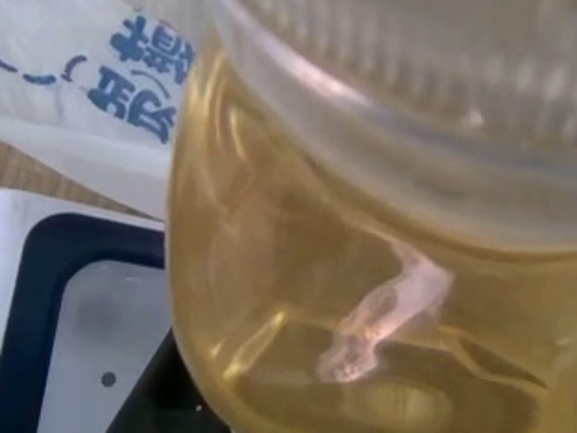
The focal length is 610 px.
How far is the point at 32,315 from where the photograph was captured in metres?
0.167

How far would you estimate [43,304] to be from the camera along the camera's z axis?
0.169 metres

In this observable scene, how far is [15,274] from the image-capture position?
0.169m

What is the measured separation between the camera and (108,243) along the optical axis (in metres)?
0.181

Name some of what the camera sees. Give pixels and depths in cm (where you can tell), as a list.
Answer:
- bottle (489, 348)
- white barcode scanner (8, 385): 15.9 cm

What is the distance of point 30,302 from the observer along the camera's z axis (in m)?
0.168

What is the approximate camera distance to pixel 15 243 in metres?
0.172
